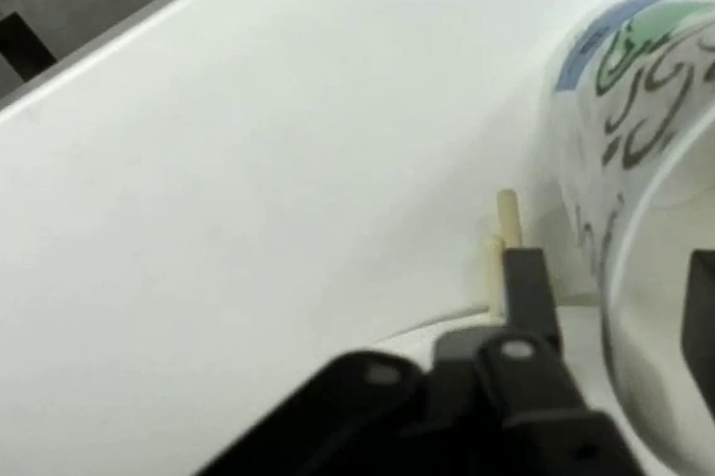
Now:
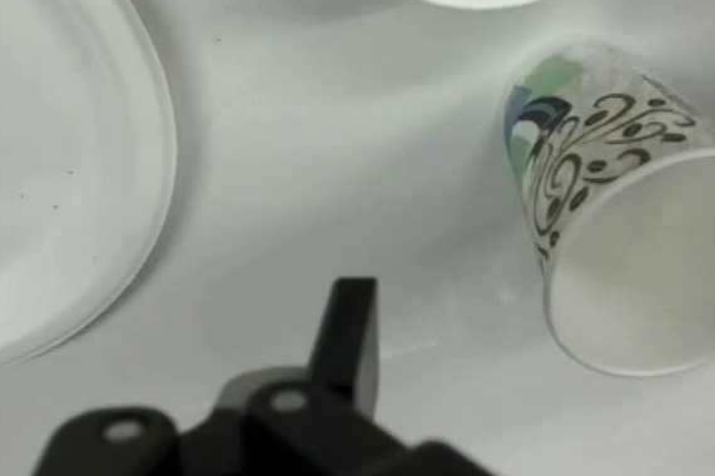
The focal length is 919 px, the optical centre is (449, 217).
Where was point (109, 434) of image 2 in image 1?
on the gripper
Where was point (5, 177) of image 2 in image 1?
out of view
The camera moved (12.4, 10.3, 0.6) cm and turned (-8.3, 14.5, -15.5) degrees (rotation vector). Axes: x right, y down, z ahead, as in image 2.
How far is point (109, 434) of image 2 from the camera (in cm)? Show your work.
Same point in image 1: it moves with the camera, so can't triangulate
Depth ≈ 10.5 cm
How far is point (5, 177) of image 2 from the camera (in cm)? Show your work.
Same point in image 1: out of view, so can't triangulate
Depth ≈ 33.7 cm
